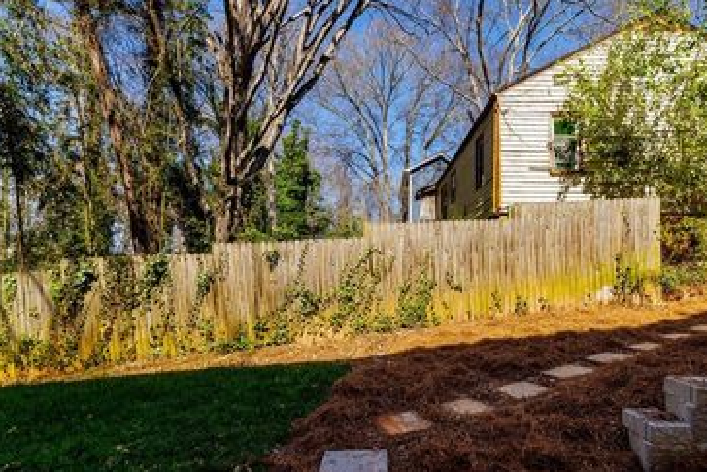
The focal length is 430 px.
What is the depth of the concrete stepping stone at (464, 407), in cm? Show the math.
Opposite edges: (442, 406), (491, 406)
Actual size: about 34.8 cm
Size in the image = 491 - 442 = 49 px
Depth = focal length * actual size / size in the image = 430 * 34.8 / 49 = 305.4 cm
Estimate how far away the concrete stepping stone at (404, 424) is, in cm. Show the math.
Opposite edges: (379, 427), (426, 419)
Actual size: about 31.9 cm
Size in the image = sqrt((426 - 379)^2 + (427 - 419)^2) = 48 px
Depth = focal length * actual size / size in the image = 430 * 31.9 / 48 = 285.8 cm
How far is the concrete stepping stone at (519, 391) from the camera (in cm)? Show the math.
Opposite edges: (499, 392), (546, 387)
Actual size: about 36.3 cm
Size in the image = sqrt((546 - 499)^2 + (392 - 387)^2) = 47 px
Depth = focal length * actual size / size in the image = 430 * 36.3 / 47 = 332.1 cm
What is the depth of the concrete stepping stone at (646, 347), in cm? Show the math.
Opposite edges: (627, 348), (660, 343)
Actual size: about 33.7 cm
Size in the image = sqrt((660 - 627)^2 + (348 - 343)^2) = 33 px
Depth = focal length * actual size / size in the image = 430 * 33.7 / 33 = 439.1 cm
